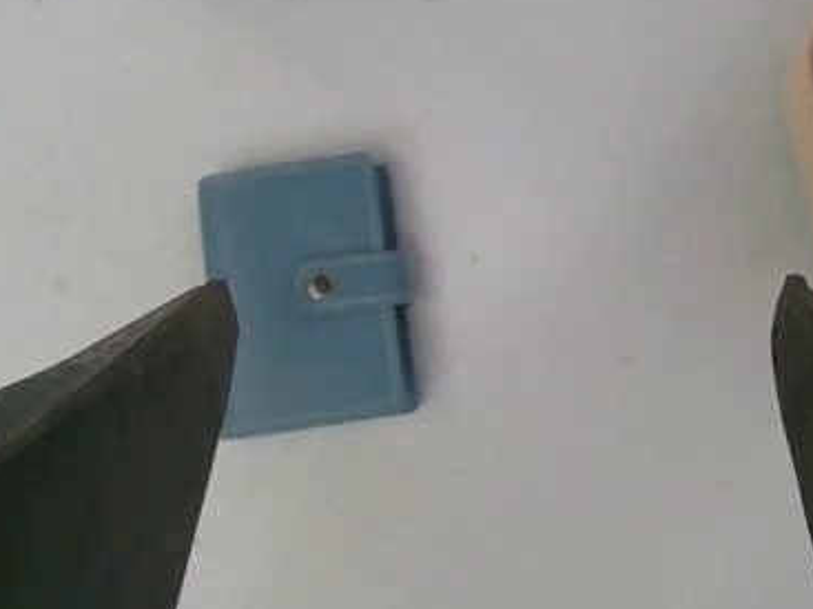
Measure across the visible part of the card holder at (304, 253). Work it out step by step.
Real span ≈ 10.3 cm
Edge pixels: (295, 162), (325, 424)
Apparent span = √((325 - 295)² + (424 - 162)²) = 264 px
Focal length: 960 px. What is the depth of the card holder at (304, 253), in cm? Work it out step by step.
Depth = focal length × real span / apparent span = 960 × 10.3 / 264 = 37.5 cm
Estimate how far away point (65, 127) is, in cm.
40.7
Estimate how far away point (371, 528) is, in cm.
37.0
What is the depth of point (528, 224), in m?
0.402
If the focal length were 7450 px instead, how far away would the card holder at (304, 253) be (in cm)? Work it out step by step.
Depth = focal length × real span / apparent span = 7450 × 10.3 / 264 = 290.7 cm
